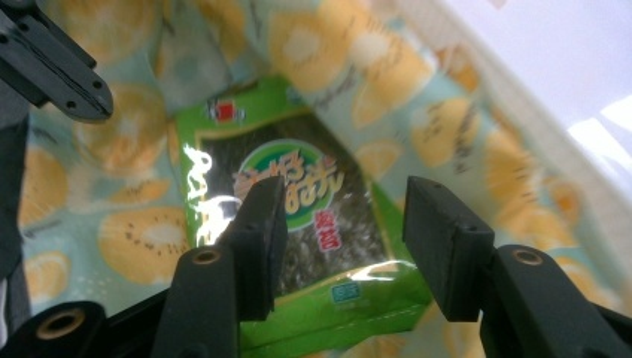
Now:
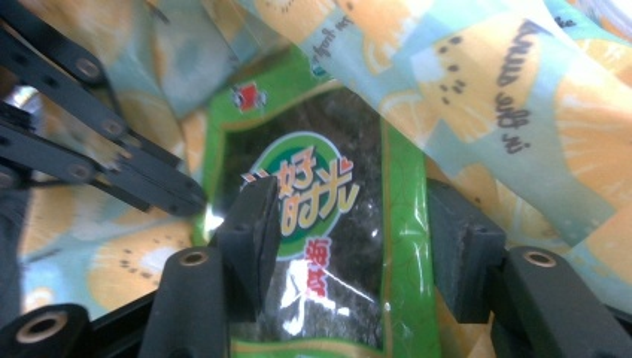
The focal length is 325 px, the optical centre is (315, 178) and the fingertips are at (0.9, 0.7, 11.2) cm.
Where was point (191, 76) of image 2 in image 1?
[188, 84]
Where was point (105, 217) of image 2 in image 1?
[98, 195]
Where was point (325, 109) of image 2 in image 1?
[302, 124]
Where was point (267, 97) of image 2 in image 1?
[245, 114]
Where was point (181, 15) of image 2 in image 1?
[187, 31]
